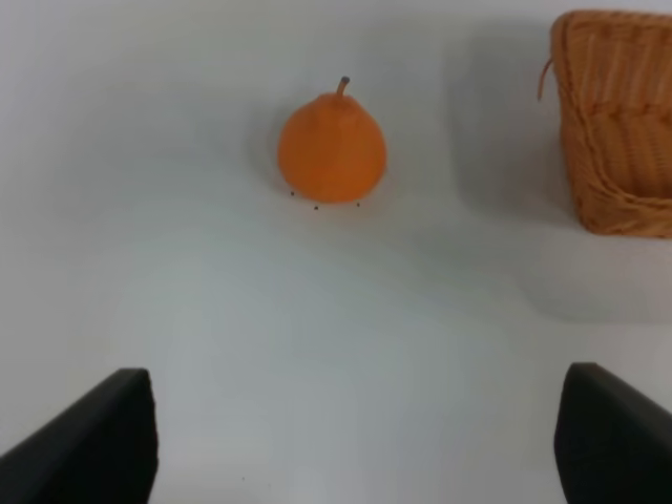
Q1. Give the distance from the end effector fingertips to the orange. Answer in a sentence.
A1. The orange is located 0.343 m from the end effector's fingertips.

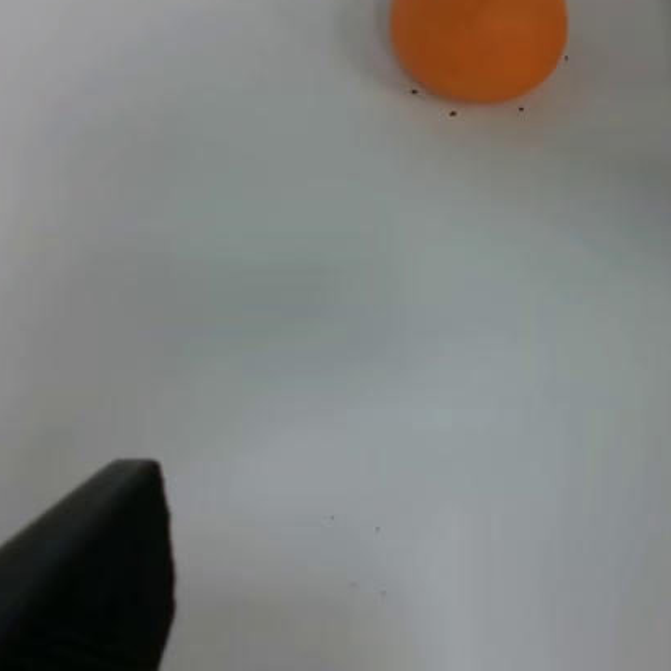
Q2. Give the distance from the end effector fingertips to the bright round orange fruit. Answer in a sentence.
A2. The bright round orange fruit is located 0.345 m from the end effector's fingertips.

